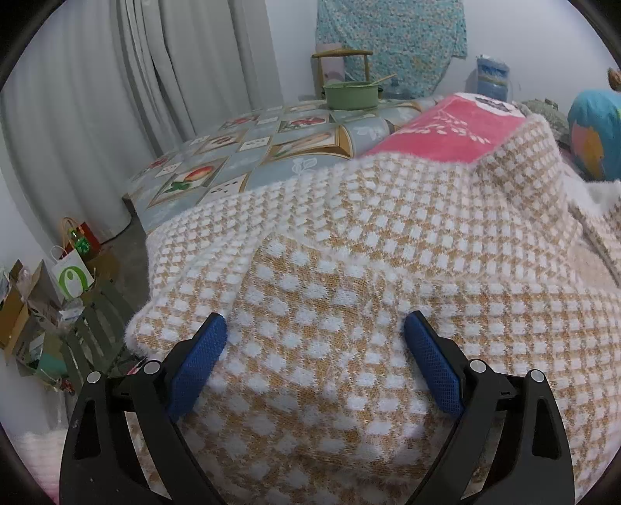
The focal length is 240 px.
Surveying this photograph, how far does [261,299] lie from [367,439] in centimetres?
8.2

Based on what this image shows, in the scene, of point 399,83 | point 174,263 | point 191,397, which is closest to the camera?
point 191,397

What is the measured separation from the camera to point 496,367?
7.8cm

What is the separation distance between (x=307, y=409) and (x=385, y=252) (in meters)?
0.093

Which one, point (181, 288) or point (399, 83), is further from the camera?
point (399, 83)

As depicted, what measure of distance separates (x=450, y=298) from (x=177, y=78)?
1951mm

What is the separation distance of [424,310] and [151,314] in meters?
0.149

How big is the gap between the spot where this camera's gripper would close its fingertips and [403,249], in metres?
0.063

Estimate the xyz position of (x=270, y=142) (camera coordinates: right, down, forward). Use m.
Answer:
(-0.090, -0.213, 0.416)

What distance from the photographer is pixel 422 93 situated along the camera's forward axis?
1439 mm

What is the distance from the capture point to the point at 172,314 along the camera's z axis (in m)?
0.112

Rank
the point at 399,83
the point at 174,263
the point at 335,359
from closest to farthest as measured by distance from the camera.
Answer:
the point at 335,359 → the point at 174,263 → the point at 399,83

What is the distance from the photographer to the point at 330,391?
9.0 centimetres

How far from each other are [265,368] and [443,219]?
143 mm

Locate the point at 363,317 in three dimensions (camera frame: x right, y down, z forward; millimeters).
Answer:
(22, 30, 111)

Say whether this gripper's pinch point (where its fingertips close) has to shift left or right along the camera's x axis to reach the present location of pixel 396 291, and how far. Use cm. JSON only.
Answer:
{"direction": "right", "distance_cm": 4.0}

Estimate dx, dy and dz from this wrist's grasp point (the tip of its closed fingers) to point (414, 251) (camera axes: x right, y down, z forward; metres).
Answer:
(0.056, -0.038, 0.004)

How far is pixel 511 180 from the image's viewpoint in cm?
14.3

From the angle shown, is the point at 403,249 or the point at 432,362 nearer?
the point at 432,362

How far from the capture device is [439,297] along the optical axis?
0.111 metres

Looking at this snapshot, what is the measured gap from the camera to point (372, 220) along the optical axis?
0.152m

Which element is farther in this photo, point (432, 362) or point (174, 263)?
point (174, 263)

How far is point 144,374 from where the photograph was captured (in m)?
0.061

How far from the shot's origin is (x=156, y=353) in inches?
3.68

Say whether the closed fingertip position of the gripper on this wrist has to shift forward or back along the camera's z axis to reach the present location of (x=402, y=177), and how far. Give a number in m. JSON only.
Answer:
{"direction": "forward", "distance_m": 0.049}

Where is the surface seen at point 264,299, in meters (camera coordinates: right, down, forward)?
(-0.027, 0.023, 0.116)

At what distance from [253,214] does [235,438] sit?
15.8 centimetres
